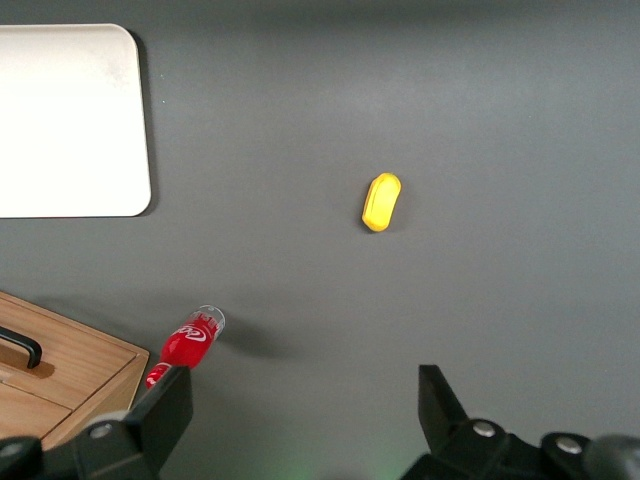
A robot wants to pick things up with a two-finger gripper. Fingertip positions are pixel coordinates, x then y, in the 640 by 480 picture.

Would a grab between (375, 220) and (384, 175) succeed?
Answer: No

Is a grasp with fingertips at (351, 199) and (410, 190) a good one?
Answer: Yes

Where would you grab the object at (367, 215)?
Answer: [[359, 195], [397, 207]]

